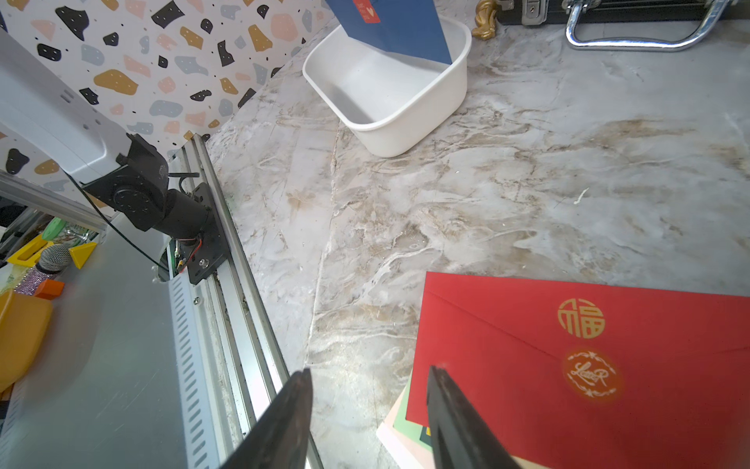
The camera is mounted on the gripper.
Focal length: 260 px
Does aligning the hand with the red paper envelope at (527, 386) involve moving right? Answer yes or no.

Yes.

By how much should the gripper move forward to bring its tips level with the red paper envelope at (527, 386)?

2.1 in.

